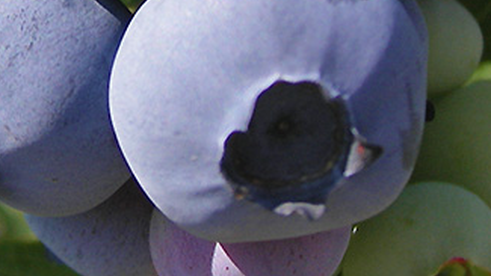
<question>What's the camera depth reading for the dark calyx opening at (295, 150)? Tell me briefly.</question>
<answer>I'd say 7.0 centimeters.</answer>
<question>Please report the distance between the lens and the blueberry at (269, 92). Tell me briefly.</question>
<answer>It's 6.8 centimeters away.</answer>
<question>The point at (80, 101) is how far from the camera? Tell me briefly.</question>
<answer>7.6 centimeters from the camera.</answer>
<question>what is distance of the point at (168, 38) to the camera
Tell me briefly.</question>
<answer>7.0 centimeters or so.</answer>
<question>In this picture, how far from the camera is the point at (180, 80)? Tell me briefly.</question>
<answer>That's 6.9 centimeters.</answer>
<question>How far does the dark calyx opening at (295, 150) sit from the blueberry at (269, 92)? Tell me briefly.</question>
<answer>About 0.4 centimeters.</answer>
<question>Check whether the distance from the camera to the point at (12, 148) exceeds 15 centimeters.</question>
<answer>nope</answer>
